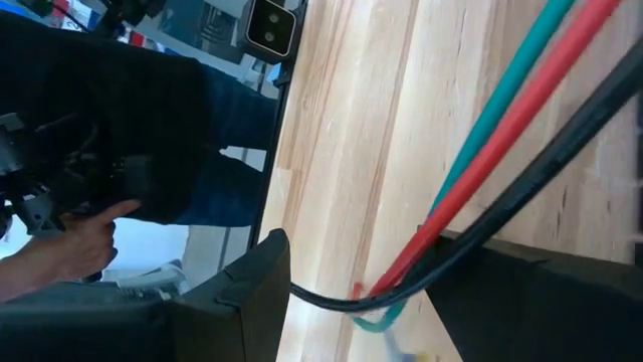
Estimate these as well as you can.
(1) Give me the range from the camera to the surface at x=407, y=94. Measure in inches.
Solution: approx. 7.9 inches
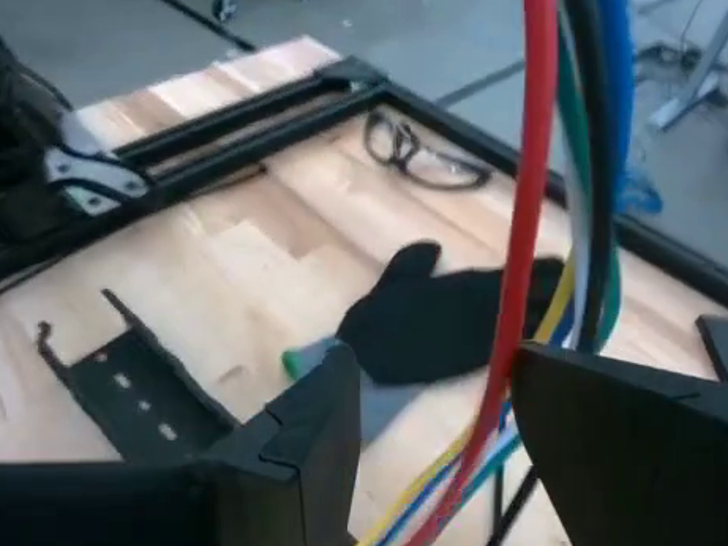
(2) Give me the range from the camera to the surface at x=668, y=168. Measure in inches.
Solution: approx. 78.9 inches
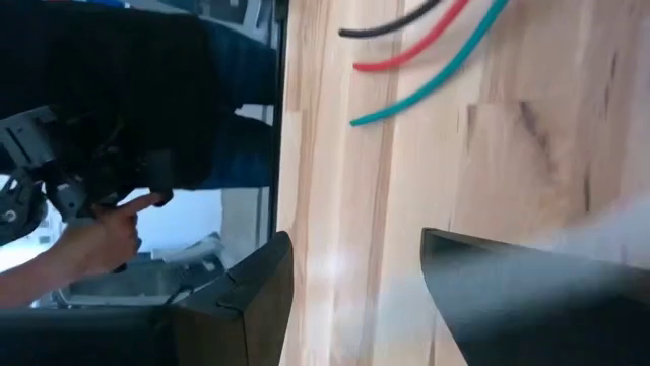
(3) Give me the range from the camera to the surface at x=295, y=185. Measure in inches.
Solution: approx. 11.0 inches
